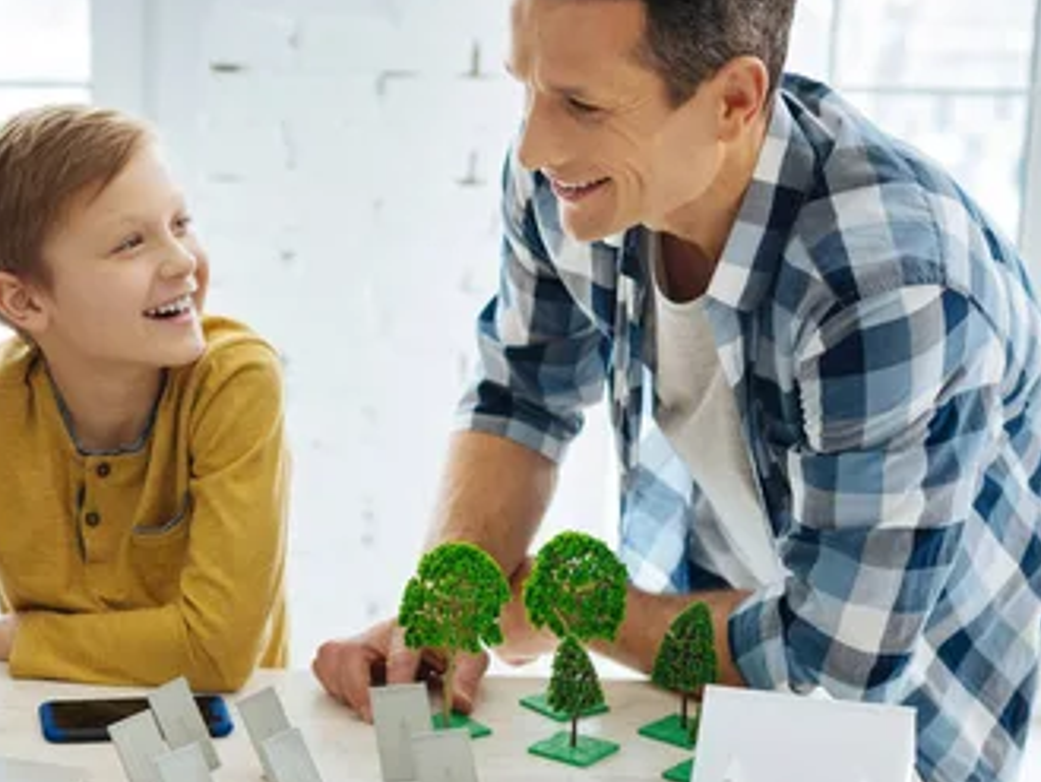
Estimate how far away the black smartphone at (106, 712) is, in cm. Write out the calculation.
Opposite edges: (40, 722), (231, 717)
Real size parallel to the image plane ≈ 17.5 cm
Size in the image = √((231 - 40)² + (722 - 717)²) = 191 px
Focal length ≈ 1970 px
Depth = focal length × real size / size in the image = 1970 × 17.5 / 191 = 180.5 cm
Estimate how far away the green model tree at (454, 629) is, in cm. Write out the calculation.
Opposite edges: (466, 542), (437, 727)
Real size parallel to the image plane ≈ 16.3 cm
Size in the image = √((466 - 437)² + (727 - 542)²) = 187 px
Depth = focal length × real size / size in the image = 1970 × 16.3 / 187 = 171.7 cm
